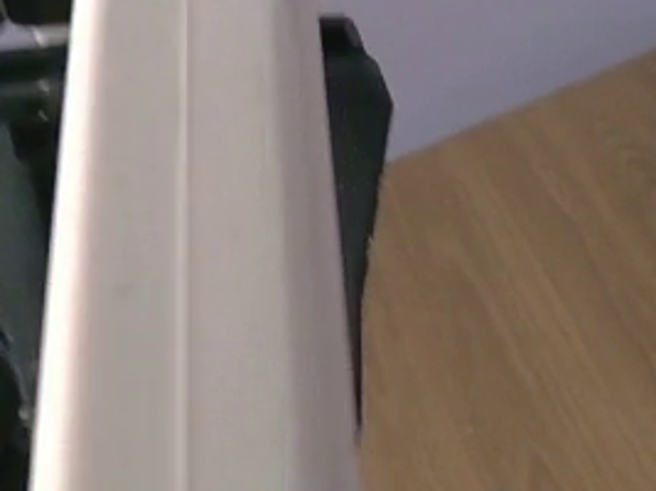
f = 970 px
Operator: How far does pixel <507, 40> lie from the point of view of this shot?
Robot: Roughly 81 cm.
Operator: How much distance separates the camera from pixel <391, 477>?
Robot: It's about 54 cm away.
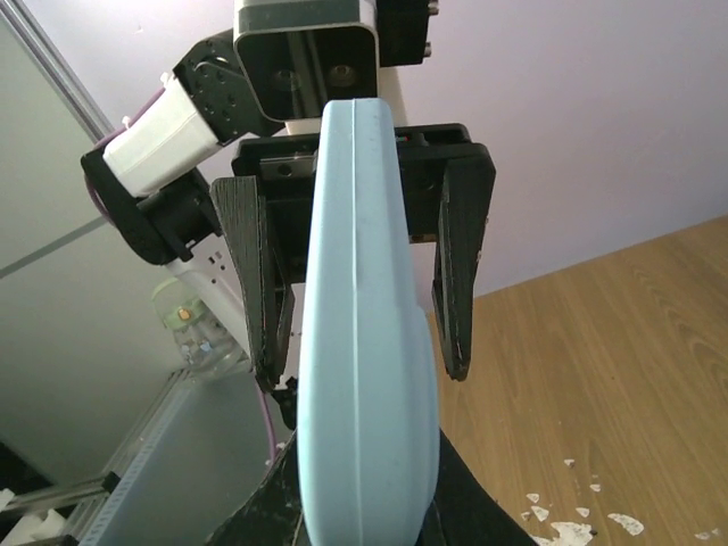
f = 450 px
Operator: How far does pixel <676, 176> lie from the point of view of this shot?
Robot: Roughly 68 cm.
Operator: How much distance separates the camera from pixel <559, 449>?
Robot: It's about 47 cm away.
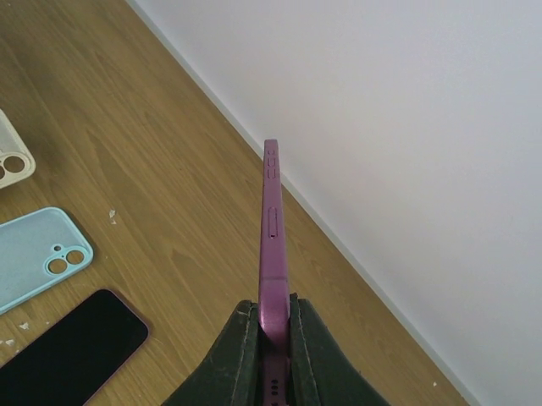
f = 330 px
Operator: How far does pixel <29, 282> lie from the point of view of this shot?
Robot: Roughly 31 cm.
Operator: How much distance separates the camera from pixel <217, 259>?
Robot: It's about 42 cm away.
